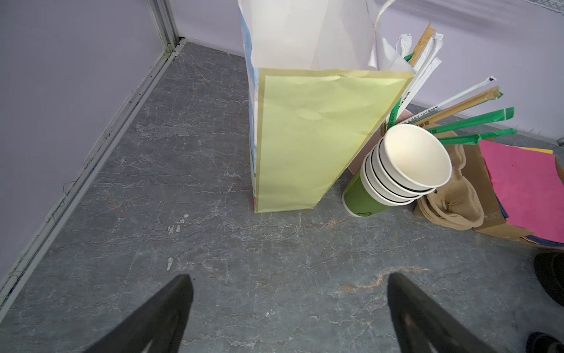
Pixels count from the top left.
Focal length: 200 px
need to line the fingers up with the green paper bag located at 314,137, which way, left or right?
Pretty sure it's right.
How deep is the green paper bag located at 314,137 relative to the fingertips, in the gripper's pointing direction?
11.3 centimetres from the fingertips.
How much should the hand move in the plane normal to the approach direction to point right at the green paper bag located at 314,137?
Move 2.9 centimetres to the right and 3.5 centimetres up.
